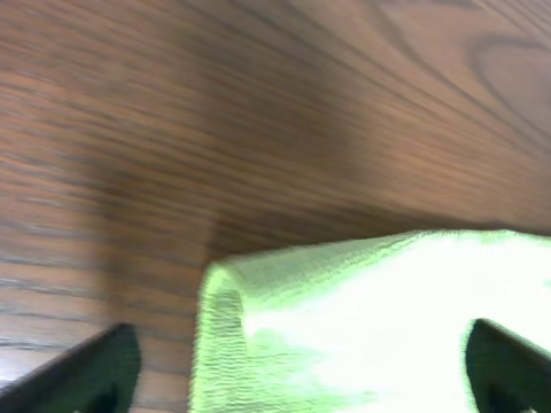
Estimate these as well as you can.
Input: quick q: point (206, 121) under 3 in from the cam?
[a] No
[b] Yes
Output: a
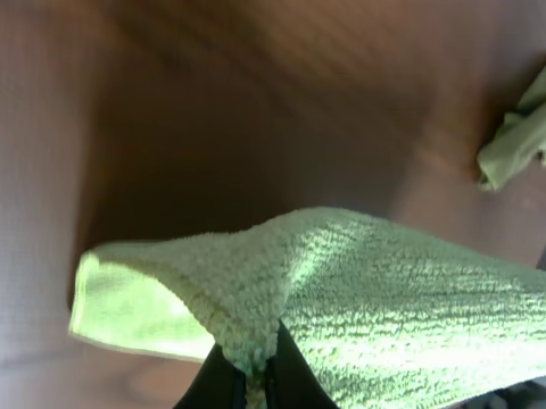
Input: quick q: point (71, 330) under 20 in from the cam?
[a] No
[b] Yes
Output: b
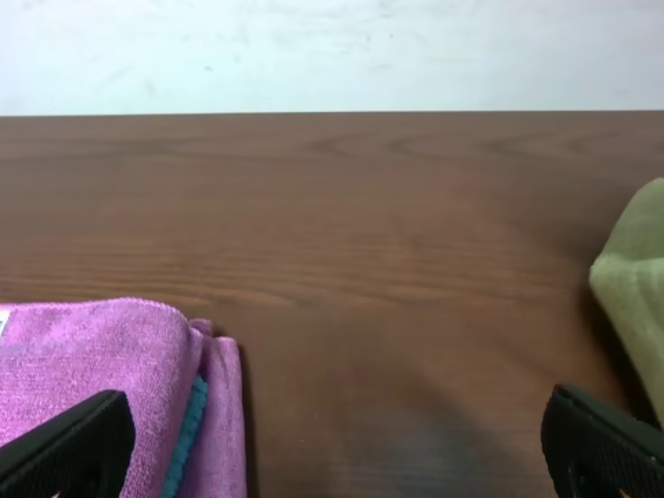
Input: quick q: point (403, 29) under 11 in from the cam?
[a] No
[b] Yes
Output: a
